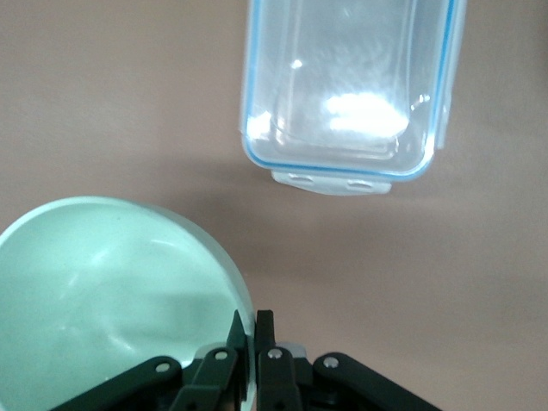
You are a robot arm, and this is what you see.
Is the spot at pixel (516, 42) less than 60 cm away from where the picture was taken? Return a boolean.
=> true
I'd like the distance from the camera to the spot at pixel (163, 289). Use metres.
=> 0.187
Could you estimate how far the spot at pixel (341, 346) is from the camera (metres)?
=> 0.321
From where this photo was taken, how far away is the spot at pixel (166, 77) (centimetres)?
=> 31.9
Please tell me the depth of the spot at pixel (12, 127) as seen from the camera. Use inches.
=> 14.3
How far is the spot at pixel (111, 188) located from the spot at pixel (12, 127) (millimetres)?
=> 134
